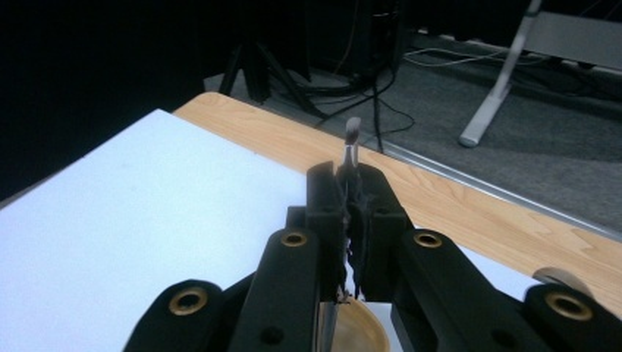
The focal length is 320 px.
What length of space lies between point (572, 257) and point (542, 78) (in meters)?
1.638

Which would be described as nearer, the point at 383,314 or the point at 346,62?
the point at 383,314

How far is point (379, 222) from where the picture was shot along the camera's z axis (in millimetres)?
77

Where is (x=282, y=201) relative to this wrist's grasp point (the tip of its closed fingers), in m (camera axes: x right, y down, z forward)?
(-0.039, 0.020, 0.243)

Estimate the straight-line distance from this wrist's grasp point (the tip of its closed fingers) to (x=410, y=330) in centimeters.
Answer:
5.1

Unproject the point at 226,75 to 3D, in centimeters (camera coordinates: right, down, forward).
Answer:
(-36.6, -44.7, 140.3)

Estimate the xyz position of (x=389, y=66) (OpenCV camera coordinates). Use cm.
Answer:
(42.5, -58.6, 169.2)

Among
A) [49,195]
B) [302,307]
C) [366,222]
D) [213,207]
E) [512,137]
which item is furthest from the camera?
[512,137]

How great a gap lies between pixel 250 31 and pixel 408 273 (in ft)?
4.736

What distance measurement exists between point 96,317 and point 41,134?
0.897m

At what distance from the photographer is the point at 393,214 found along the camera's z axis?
0.255 ft

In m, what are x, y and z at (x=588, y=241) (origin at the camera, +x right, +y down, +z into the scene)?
(0.282, 0.065, 0.319)

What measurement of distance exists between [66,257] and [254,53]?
4.109 ft

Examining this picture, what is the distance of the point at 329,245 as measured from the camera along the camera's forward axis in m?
0.082

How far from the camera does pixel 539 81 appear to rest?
1546 millimetres

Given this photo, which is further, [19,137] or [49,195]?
[19,137]

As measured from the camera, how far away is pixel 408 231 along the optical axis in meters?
0.077

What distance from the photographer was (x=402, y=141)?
1.329 m

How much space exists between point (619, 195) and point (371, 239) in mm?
1436

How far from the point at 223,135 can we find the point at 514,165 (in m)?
1.159

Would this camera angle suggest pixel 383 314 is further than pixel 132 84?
No

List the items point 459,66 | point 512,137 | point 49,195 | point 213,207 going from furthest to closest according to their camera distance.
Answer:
point 459,66
point 512,137
point 49,195
point 213,207

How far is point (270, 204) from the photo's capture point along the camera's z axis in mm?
354

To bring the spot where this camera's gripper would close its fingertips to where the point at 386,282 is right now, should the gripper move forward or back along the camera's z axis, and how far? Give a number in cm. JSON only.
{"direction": "back", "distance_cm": 3.0}

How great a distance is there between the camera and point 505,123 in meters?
1.356

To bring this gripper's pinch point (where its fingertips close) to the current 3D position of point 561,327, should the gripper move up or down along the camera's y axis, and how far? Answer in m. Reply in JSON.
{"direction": "down", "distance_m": 0.017}

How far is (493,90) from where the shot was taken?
1.439 metres
